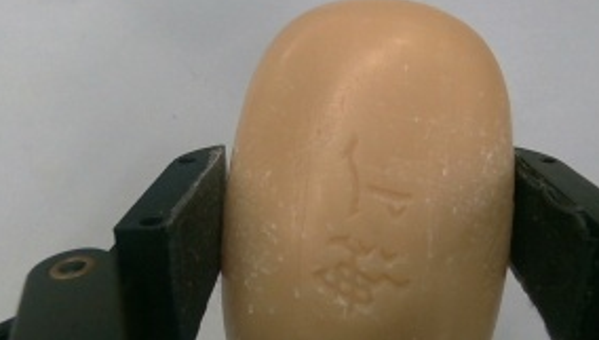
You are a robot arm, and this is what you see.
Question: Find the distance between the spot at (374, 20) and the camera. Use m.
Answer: Maybe 0.092 m.

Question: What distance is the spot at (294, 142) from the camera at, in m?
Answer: I'd estimate 0.087 m.

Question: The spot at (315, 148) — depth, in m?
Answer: 0.084 m or so.

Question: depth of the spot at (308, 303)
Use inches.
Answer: About 3.2 in.

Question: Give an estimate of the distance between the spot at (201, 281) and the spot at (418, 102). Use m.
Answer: Roughly 0.053 m in a straight line.

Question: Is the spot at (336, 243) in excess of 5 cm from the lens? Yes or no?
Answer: Yes.

